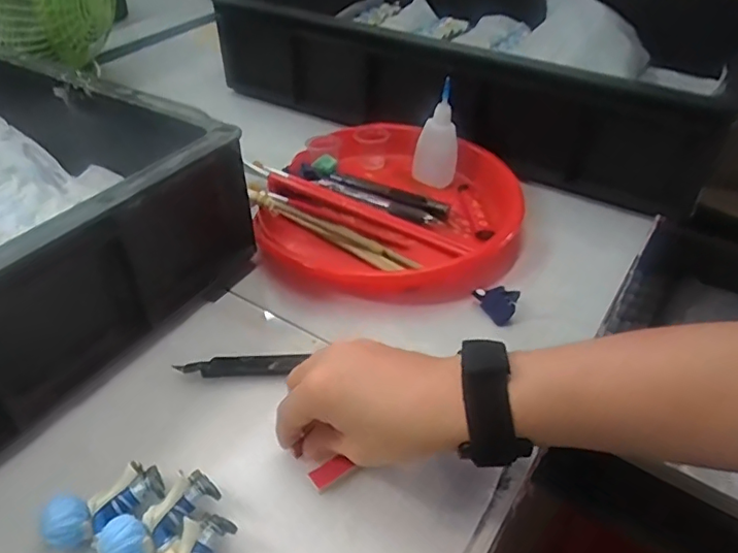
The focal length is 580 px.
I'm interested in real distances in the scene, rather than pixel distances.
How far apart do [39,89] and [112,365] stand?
28.7 centimetres

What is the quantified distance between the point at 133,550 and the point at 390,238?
0.320 meters

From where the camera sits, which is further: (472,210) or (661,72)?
(661,72)

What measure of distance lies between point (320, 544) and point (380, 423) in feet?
0.274

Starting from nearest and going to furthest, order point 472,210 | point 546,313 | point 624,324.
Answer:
point 546,313, point 472,210, point 624,324

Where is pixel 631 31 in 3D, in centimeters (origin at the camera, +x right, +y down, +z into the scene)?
(35.3, -33.0, 77.7)

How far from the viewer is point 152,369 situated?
405 millimetres

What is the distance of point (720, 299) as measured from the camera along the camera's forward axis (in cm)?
77.8

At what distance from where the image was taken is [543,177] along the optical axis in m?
0.599

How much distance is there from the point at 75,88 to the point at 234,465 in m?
0.355

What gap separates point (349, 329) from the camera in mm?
448

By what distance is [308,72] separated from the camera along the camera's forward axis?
69.0cm

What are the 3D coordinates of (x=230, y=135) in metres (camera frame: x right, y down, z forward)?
(-0.100, -0.101, 0.416)

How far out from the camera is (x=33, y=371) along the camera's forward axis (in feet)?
1.219

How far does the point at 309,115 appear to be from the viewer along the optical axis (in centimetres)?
72.2

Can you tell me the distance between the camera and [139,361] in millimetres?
413

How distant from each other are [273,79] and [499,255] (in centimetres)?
39.0

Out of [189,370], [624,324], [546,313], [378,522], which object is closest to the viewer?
[378,522]

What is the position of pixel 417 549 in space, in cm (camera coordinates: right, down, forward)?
(2.7, 15.0, 31.7)

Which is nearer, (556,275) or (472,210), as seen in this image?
(556,275)

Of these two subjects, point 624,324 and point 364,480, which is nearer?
point 364,480

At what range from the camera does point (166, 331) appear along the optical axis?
0.438m

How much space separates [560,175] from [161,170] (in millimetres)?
394
